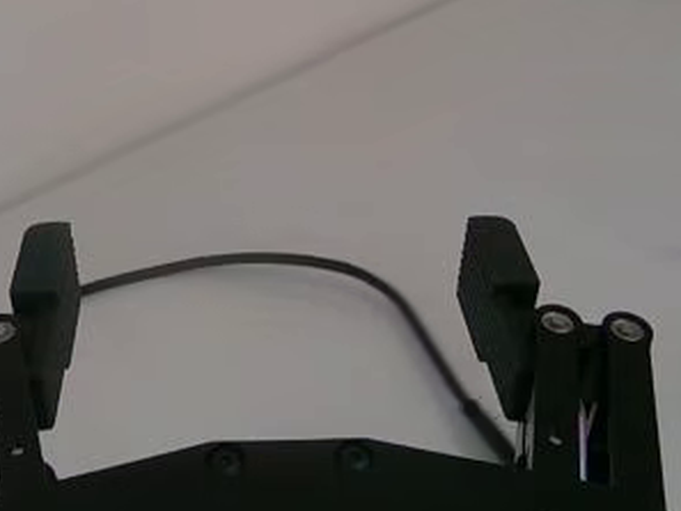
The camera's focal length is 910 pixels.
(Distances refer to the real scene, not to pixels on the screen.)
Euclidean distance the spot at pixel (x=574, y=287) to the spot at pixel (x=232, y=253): 6.2 inches.
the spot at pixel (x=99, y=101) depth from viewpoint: 20.5 inches.
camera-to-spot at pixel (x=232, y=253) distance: 17.0 inches.
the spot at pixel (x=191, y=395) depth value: 14.1 inches.
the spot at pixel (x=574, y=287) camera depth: 14.5 inches.
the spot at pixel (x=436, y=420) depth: 13.0 inches.
